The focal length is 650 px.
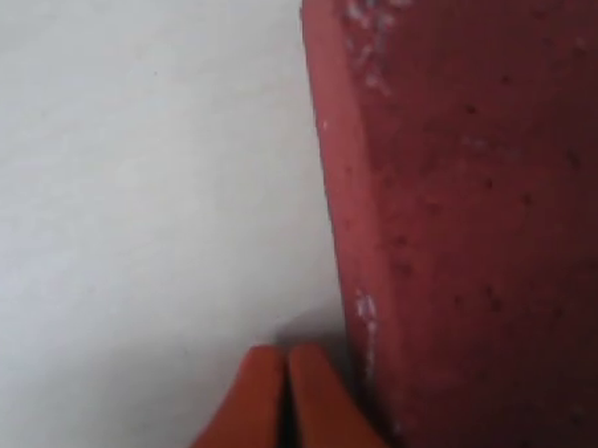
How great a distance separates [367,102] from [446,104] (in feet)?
0.033

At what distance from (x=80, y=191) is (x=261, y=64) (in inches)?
1.67

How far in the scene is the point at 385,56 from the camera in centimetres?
8.6

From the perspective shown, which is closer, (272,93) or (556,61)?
(556,61)

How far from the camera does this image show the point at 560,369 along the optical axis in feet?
0.294

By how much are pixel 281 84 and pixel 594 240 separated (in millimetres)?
64

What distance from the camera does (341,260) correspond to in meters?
0.120

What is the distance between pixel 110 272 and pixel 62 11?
1.99 inches

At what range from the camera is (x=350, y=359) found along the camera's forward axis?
0.123m

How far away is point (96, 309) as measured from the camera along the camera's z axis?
12.4 cm

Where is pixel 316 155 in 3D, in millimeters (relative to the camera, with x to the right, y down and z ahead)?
(3, -13, 127)

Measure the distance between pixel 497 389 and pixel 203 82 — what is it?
76mm

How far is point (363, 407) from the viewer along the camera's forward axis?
11.1 cm

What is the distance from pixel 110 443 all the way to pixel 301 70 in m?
0.080

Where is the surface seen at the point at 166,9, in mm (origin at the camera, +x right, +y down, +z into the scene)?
(-25, -41, 125)

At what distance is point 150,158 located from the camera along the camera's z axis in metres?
0.125

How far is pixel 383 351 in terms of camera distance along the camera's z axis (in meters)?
0.095

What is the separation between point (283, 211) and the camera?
0.126m

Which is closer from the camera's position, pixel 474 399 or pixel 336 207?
pixel 474 399

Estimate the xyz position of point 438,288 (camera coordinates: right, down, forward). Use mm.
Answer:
(19, 9, 88)

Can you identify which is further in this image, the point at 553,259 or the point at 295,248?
the point at 295,248
